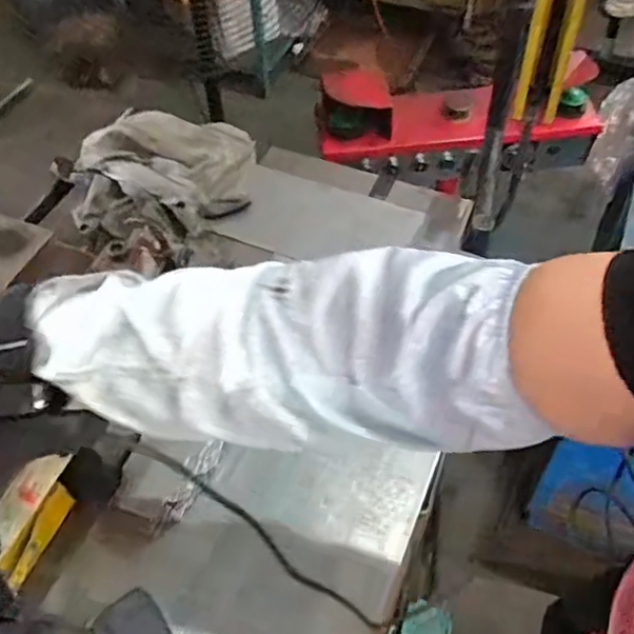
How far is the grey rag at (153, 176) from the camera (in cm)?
80.6
